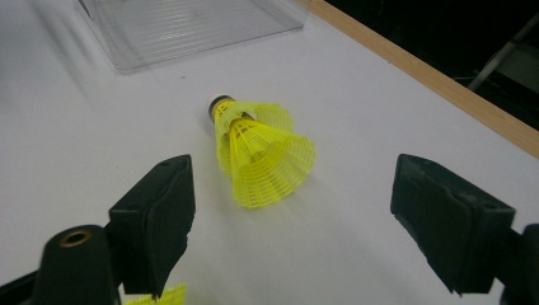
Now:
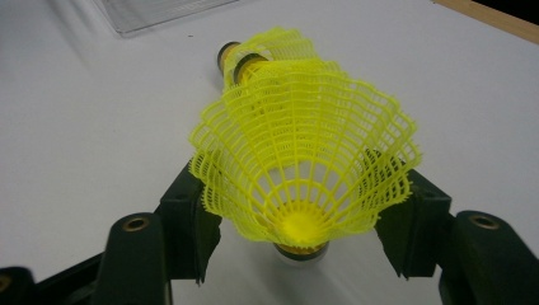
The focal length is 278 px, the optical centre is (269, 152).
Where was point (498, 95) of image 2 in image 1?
[429, 152]
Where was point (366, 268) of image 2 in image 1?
[318, 292]
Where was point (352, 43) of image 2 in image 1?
[321, 97]
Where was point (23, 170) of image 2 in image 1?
[35, 200]
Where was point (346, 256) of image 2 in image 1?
[304, 281]
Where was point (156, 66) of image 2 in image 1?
[153, 106]
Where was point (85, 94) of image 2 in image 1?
[89, 129]
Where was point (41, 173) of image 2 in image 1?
[52, 203]
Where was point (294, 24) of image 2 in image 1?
[274, 74]
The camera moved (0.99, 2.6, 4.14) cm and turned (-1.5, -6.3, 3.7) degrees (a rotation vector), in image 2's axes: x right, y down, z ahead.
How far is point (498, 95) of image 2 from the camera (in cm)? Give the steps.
Same point in image 1: (429, 152)
Lens distortion: small
With the camera's turn undone = (429, 152) rotated by (1.5, 6.3, -3.7) degrees = (472, 132)
Parallax in y = 132 - 95 = 37 px
Pixels from centre = 132 - 152 = -20 px
Depth = (focal length × move down - pixels from centre × move ahead) / parallax = (278 × 2.6 - (-20) × 4.14) / 37 = (722.8 - (-82.8)) / 37 = 805.6 / 37 = 21.8 cm
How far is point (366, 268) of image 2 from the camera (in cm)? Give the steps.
Same point in image 1: (318, 292)
Lens distortion: small
With the camera's turn undone = (318, 292) rotated by (1.5, 6.3, -3.7) degrees = (358, 282)
Parallax in y = 282 - 268 = 14 px
Pixels from centre = 282 - 152 = 130 px
Depth = (focal length × move down - pixels from centre × move ahead) / parallax = (278 × 2.6 - 130 × 4.14) / 14 = (722.8 - 538.2) / 14 = 184.6 / 14 = 13.2 cm
